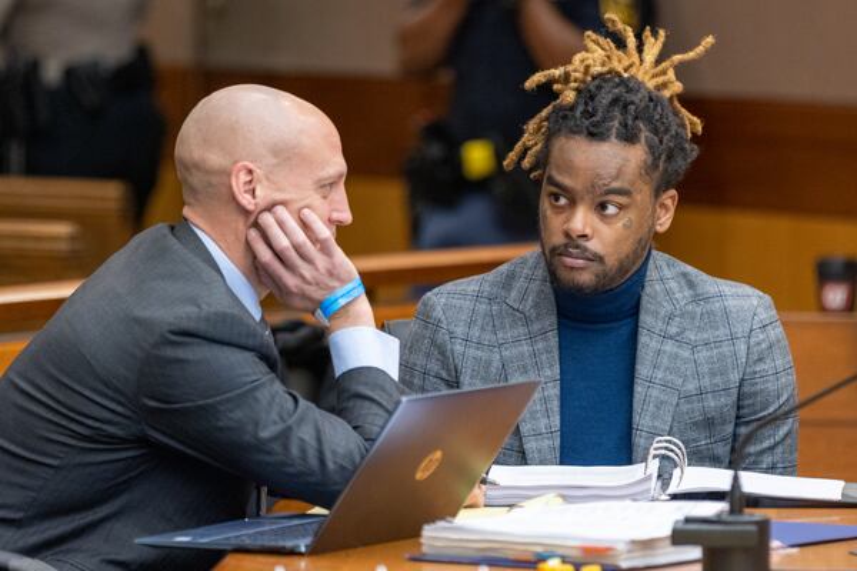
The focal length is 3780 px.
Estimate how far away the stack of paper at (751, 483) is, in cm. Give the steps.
Opposite edges: (680, 479), (856, 489)
Physical span ≈ 26.8 cm
Span in pixels = sqrt((856 - 680)^2 + (489 - 479)^2) = 176 px
Distance from the camera = focal length * physical span / span in pixels = 3780 * 26.8 / 176 = 575.6 cm
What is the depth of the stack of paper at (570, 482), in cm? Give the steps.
Opposite edges: (486, 486), (656, 482)
Physical span ≈ 25.0 cm
Span in pixels = sqrt((656 - 486)^2 + (486 - 482)^2) = 170 px
Distance from the camera = focal length * physical span / span in pixels = 3780 * 25.0 / 170 = 555.9 cm
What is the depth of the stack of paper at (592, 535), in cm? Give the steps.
Opposite edges: (420, 548), (699, 548)
Physical span ≈ 36.2 cm
Span in pixels = 699 - 420 = 279 px
Distance from the camera = focal length * physical span / span in pixels = 3780 * 36.2 / 279 = 490.5 cm
